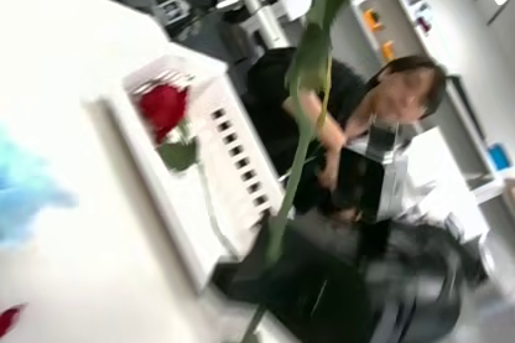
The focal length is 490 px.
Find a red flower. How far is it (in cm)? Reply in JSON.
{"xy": [161, 107], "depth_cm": 71.5}
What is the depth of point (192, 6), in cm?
207.6
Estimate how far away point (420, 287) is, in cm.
31.5
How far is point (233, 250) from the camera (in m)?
0.811
